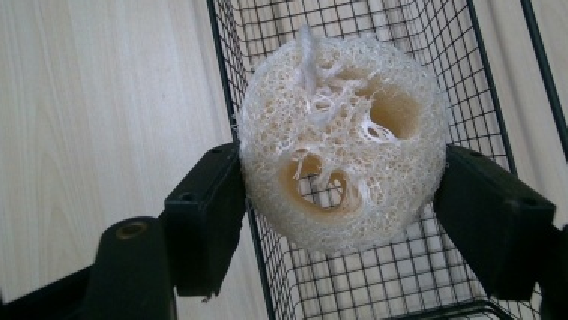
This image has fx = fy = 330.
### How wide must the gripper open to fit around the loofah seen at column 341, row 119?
Looks like 55 mm.

